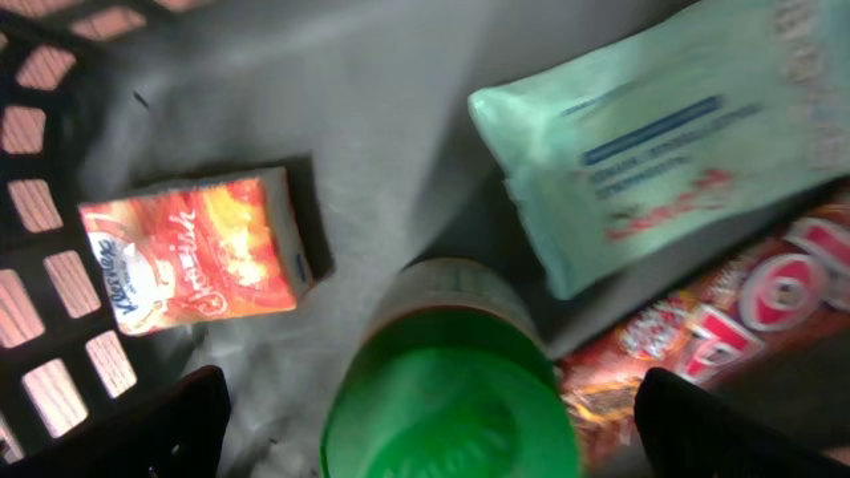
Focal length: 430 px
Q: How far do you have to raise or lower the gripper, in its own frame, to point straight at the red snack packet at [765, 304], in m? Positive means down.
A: 0.021
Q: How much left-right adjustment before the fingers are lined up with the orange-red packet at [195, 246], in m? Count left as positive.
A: 0.084
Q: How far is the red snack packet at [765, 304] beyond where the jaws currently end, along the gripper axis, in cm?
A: 6.4
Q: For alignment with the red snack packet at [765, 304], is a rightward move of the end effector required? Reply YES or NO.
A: YES
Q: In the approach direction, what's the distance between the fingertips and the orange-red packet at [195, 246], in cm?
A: 6.8
